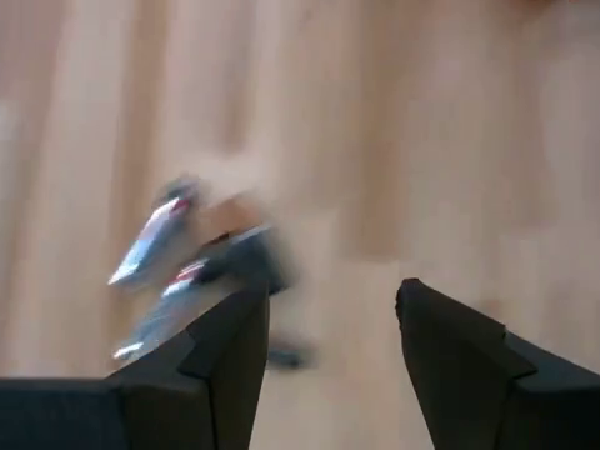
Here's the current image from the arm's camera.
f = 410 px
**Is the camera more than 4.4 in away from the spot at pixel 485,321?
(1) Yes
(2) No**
(2) No

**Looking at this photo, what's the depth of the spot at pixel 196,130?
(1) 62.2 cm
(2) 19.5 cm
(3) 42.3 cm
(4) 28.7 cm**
(2) 19.5 cm

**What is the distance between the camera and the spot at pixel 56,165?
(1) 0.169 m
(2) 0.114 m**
(1) 0.169 m

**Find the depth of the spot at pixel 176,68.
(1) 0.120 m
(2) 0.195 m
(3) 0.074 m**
(2) 0.195 m

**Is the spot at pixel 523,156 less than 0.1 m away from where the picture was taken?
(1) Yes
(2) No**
(2) No

